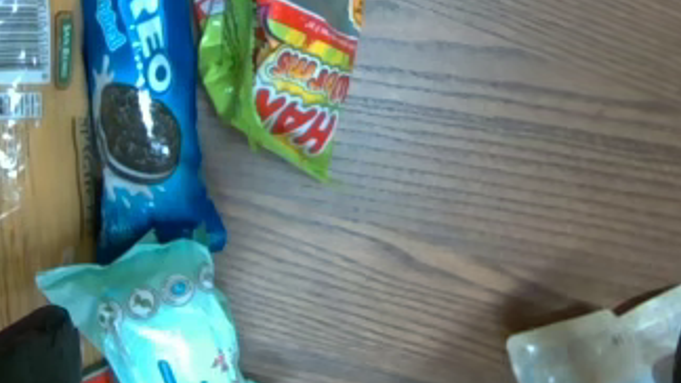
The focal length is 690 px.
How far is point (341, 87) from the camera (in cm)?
33.4
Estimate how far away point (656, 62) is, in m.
0.414
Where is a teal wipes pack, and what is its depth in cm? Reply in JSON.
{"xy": [148, 310], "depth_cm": 29.2}
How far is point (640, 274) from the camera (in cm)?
41.1
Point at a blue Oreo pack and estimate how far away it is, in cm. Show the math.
Position in the image: (135, 1)
Edges: (85, 51), (192, 43)
Apparent size = sqrt((192 - 85)^2 + (51 - 43)^2) = 107 px
True size: about 4.7 cm
Distance = focal length * true size / apparent size = 690 * 4.7 / 107 = 30.3 cm
